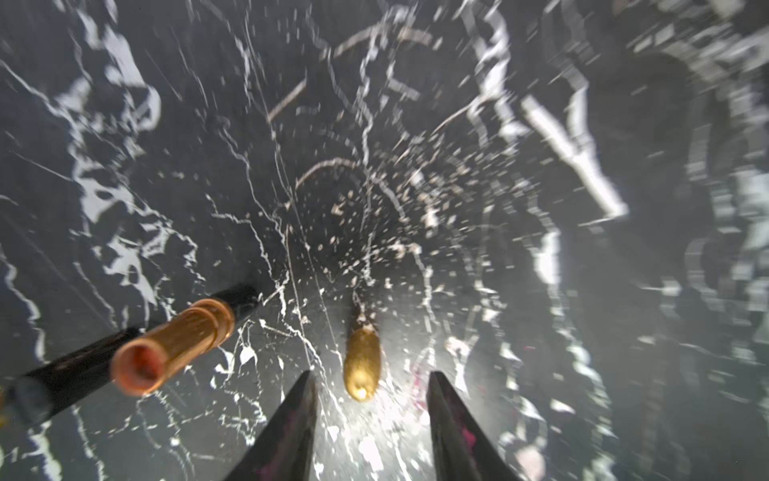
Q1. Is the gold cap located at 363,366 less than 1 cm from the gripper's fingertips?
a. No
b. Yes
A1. a

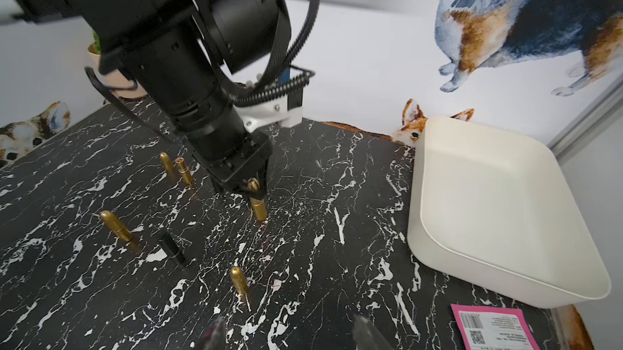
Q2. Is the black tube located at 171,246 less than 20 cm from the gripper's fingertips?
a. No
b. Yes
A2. a

